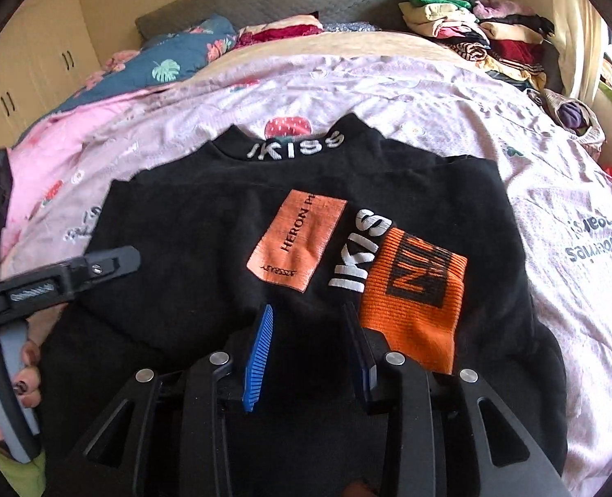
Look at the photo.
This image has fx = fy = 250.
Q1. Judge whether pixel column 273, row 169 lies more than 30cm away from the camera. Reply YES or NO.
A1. NO.

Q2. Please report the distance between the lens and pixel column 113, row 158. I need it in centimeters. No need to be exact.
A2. Approximately 33cm.

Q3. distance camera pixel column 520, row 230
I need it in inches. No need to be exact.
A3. Approximately 6in.

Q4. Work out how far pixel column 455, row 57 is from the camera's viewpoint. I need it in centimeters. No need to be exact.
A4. Approximately 58cm.

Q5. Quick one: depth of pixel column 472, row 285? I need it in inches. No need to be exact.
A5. Approximately 5in.

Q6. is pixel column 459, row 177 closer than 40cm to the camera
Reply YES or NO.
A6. YES.

